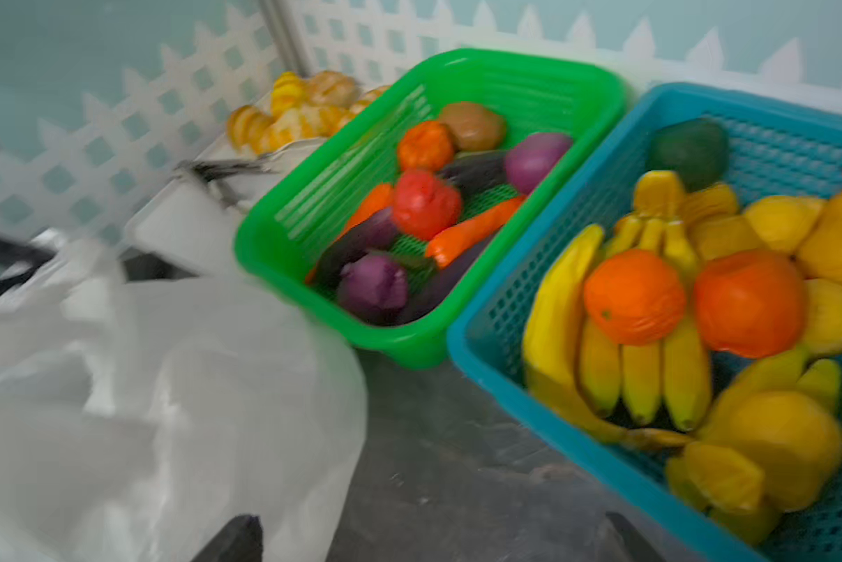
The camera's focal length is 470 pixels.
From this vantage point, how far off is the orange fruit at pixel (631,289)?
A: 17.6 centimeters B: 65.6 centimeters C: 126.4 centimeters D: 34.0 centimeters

D

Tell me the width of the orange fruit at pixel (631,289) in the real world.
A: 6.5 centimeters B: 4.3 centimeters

A

